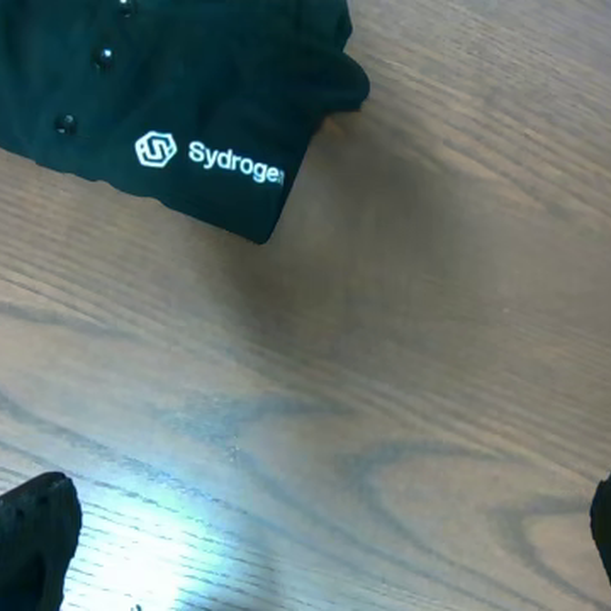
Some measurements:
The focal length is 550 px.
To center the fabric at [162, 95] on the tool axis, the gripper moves 10.5 cm left and 4.1 cm up.
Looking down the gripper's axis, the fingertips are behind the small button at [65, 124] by 25.3 cm.
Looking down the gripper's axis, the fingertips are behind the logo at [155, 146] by 25.5 cm.
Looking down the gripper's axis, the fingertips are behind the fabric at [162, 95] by 27.6 cm.
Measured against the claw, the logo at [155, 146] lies left.
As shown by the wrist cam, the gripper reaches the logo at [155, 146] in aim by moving up.
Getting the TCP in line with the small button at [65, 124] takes 15.5 cm left and 2.8 cm up.
